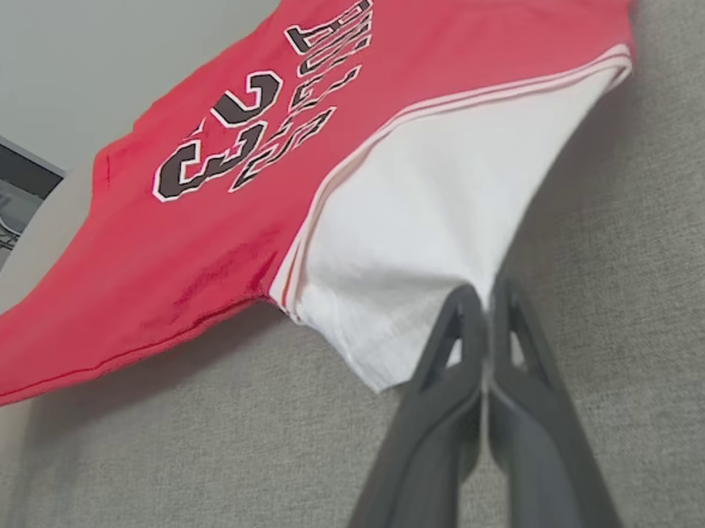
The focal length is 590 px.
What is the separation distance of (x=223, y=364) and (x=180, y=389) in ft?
0.100

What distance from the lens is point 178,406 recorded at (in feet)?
0.897

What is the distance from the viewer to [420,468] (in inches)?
2.65

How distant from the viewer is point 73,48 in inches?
33.04

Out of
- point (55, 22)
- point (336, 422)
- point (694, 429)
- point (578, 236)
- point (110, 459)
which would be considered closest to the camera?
point (694, 429)

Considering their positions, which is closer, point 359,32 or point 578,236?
point 578,236

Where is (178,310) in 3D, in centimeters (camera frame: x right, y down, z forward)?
(-7.0, 1.8, 26.4)

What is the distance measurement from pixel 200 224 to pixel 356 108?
9.0cm

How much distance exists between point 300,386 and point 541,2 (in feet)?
0.532

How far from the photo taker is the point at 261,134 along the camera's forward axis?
308 millimetres

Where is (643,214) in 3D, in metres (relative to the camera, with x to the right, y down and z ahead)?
(0.076, -0.012, 0.144)

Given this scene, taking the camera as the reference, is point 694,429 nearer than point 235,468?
Yes

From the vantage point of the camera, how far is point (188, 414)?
0.868 feet

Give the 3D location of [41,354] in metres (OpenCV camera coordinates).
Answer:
(-0.138, 0.040, 0.303)

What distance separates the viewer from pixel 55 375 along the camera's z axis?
0.972ft

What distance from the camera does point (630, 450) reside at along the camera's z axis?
0.129m

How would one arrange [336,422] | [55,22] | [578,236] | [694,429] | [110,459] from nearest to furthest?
[694,429] < [578,236] < [336,422] < [110,459] < [55,22]

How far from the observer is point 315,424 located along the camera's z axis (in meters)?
0.206

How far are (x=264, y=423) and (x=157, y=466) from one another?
7.0 centimetres

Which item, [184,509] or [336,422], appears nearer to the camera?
[336,422]

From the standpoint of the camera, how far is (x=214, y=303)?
0.251 metres

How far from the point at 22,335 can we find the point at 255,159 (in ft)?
0.469

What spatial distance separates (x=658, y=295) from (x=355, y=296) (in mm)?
82
